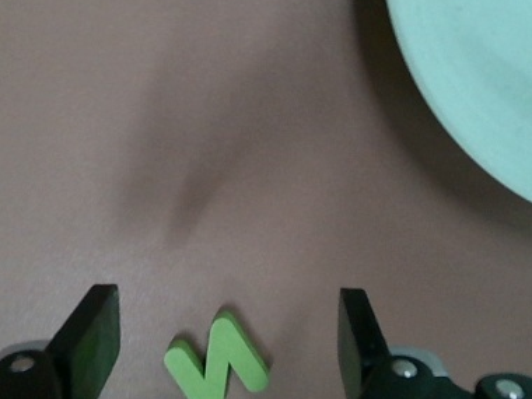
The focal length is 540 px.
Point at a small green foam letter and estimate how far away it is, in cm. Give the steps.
Pixel: (231, 350)
Endpoints: (181, 388), (252, 343)
Size in the image = √((252 − 181)² + (388 − 343)²) = 84 px
True size ≈ 3.2 cm
Distance = focal length × true size / size in the image = 540 × 3.2 / 84 = 20.6 cm
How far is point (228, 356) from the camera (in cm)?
20.6
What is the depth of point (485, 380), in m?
0.109
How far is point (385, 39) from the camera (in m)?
0.213
